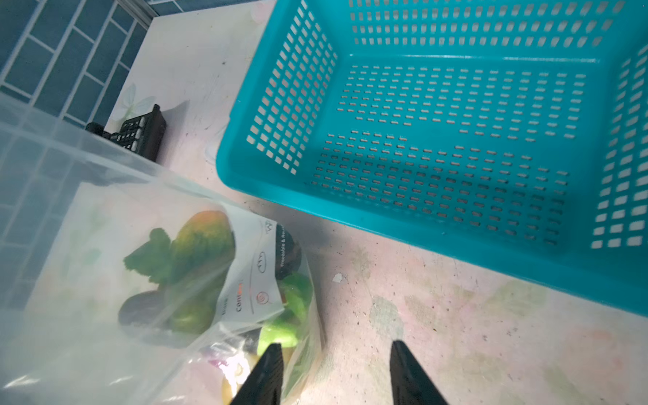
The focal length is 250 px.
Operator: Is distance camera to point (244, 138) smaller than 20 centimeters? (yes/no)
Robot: no
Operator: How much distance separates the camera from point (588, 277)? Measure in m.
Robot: 0.120 meters
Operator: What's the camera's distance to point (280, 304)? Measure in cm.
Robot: 17.0 centimeters
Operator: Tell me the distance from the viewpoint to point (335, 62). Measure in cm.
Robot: 33.8 centimeters
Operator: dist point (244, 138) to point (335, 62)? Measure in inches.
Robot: 6.8 inches
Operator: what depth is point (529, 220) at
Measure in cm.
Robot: 22.0 centimeters
